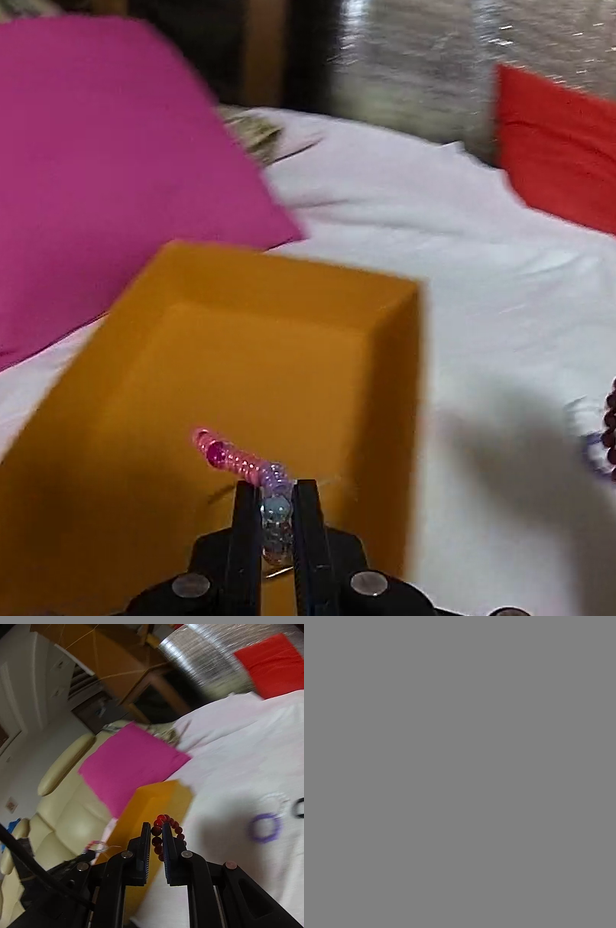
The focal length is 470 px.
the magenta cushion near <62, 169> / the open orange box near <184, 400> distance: 217mm.
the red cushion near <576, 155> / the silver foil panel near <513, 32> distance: 316mm.
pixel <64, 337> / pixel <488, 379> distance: 354mm.
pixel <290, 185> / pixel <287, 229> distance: 126mm.
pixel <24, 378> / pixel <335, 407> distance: 239mm.
